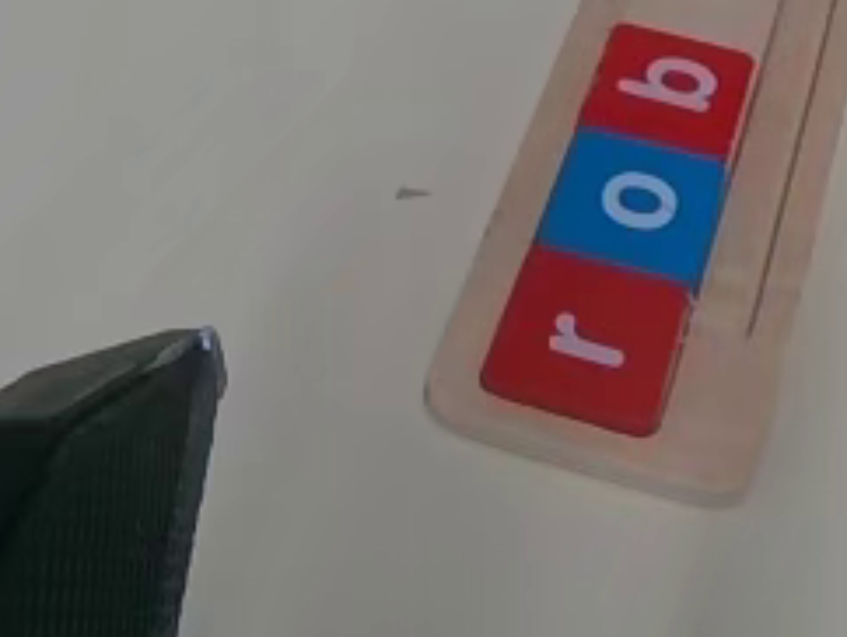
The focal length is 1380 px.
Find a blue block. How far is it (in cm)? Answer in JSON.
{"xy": [635, 204], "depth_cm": 28.3}
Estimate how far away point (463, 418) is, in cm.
25.5
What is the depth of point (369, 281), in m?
0.27
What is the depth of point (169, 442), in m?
0.09
